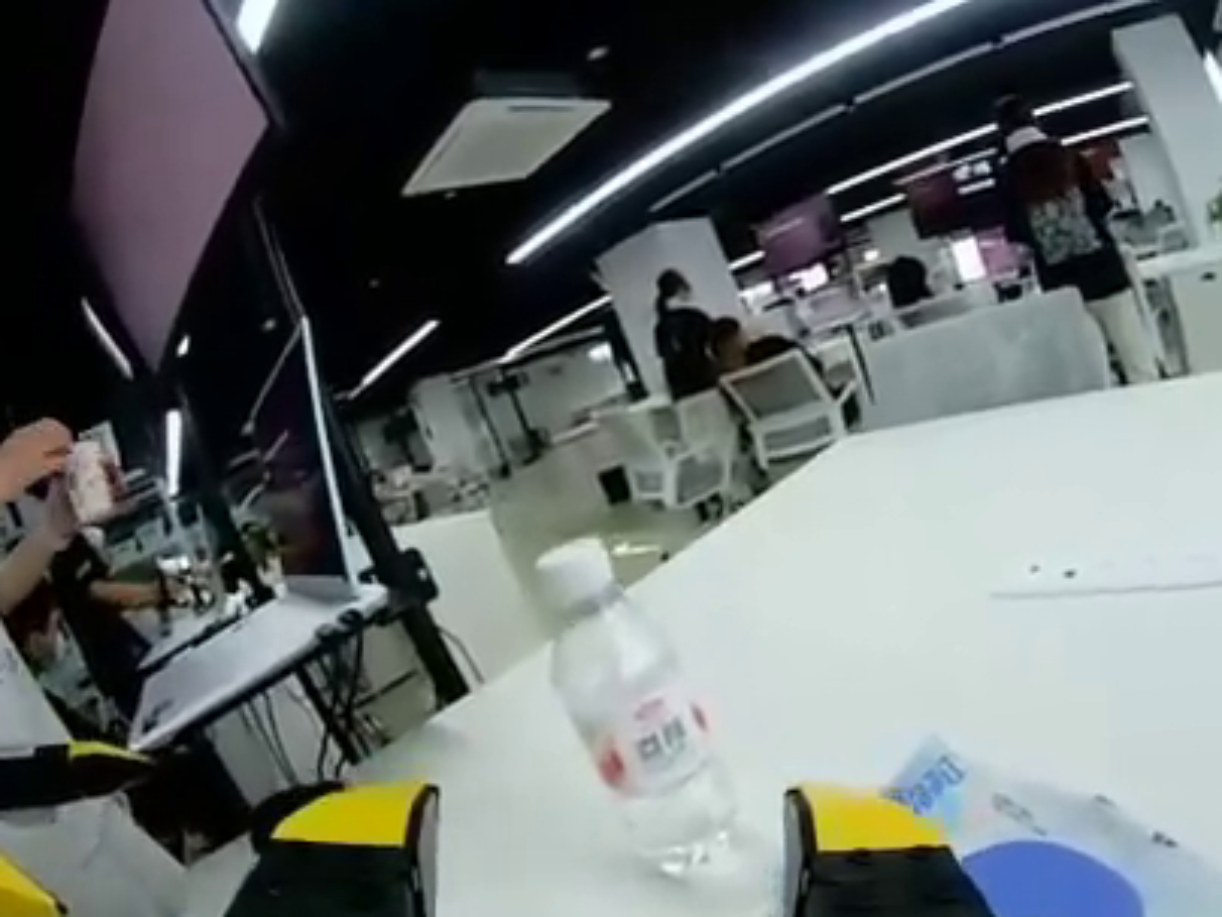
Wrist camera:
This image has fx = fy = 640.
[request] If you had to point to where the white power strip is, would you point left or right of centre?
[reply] right
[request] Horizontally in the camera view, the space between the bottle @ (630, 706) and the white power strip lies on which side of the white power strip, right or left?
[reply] left
